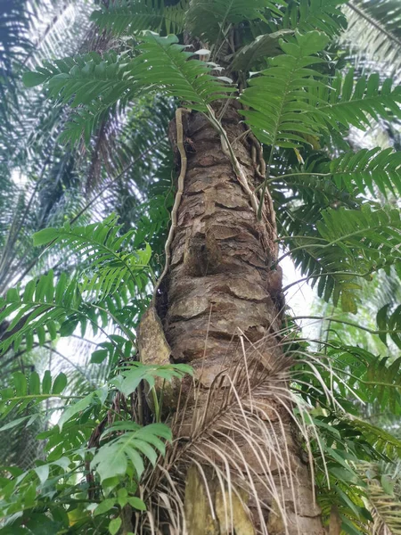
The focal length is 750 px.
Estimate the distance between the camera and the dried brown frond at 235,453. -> 2.6m.
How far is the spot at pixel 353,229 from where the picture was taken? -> 3.3m.
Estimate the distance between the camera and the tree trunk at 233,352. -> 2.9m.
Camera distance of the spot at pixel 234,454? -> 2.6m.
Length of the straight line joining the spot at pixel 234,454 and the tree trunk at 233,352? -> 0.4m.
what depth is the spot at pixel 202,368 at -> 2.8m.
